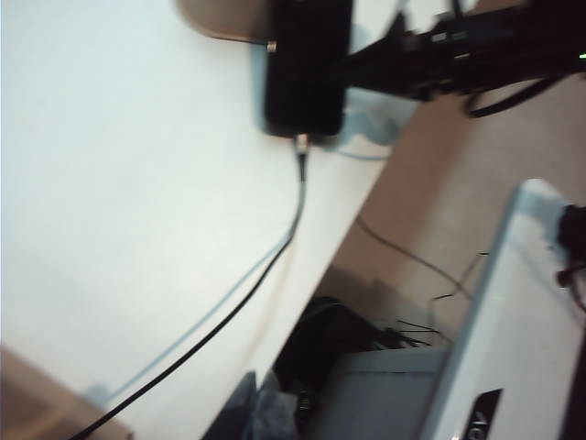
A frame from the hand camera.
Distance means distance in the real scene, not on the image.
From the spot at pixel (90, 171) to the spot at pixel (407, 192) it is 117.2 centimeters.
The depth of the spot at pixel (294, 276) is 37.4 centimeters.
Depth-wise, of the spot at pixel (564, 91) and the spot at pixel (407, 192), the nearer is the spot at pixel (407, 192).
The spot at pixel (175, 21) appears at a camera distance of 39.1 centimeters.
